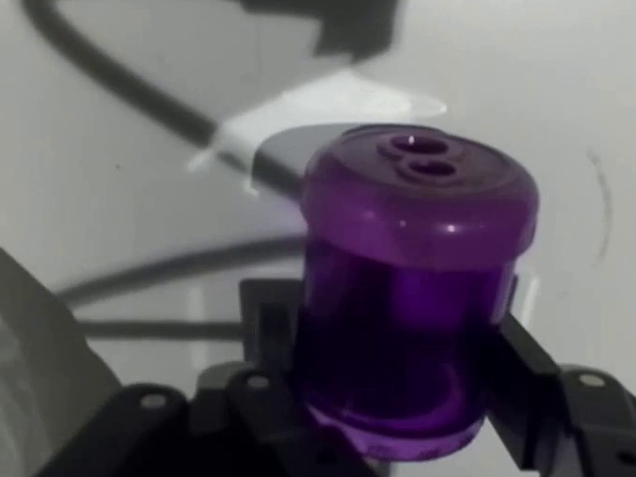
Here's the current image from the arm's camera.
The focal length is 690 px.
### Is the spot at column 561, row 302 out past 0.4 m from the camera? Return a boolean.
false

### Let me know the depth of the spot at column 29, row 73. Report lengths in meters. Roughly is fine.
about 0.15 m

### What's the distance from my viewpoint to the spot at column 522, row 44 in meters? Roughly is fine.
about 0.16 m

